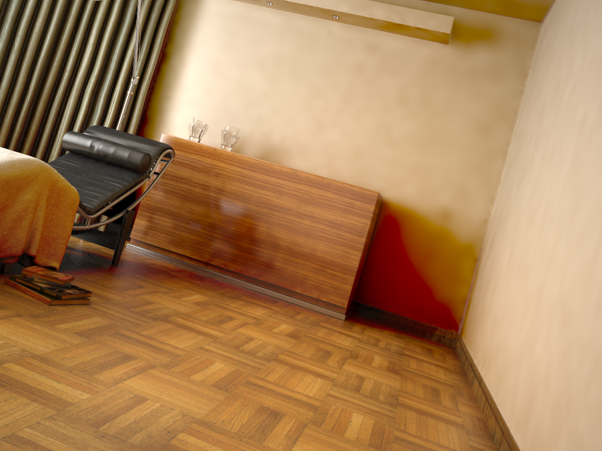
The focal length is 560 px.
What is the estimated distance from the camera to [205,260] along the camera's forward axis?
13.1 ft

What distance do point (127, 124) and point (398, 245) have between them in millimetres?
2336

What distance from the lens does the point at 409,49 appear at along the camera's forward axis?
13.8ft

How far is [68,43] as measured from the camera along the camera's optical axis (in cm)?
408

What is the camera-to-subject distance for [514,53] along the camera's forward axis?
4.05m

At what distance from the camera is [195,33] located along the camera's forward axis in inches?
180

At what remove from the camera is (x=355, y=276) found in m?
3.79

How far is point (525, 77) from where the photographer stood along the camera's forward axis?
403cm

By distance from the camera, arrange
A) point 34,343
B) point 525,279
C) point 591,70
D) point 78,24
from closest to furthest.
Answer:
point 34,343 → point 591,70 → point 525,279 → point 78,24

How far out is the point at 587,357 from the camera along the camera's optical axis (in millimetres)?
1393

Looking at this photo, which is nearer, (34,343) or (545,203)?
(34,343)

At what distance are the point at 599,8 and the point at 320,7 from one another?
2.31 m

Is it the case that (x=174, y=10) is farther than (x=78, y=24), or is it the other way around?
(x=174, y=10)

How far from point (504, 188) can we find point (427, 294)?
966 mm

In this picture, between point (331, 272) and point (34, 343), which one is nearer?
point (34, 343)

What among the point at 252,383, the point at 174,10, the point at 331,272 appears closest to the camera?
the point at 252,383

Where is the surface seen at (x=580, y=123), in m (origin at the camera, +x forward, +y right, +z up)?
(2.05, 1.05, 0.38)

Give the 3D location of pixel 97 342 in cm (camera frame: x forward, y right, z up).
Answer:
(191, -69, -39)

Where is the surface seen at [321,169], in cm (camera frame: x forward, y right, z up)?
(431, 16, 44)

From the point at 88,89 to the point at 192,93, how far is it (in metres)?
0.82

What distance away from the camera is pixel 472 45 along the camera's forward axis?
13.5 feet

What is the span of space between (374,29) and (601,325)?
342 cm

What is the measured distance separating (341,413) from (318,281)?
192 cm
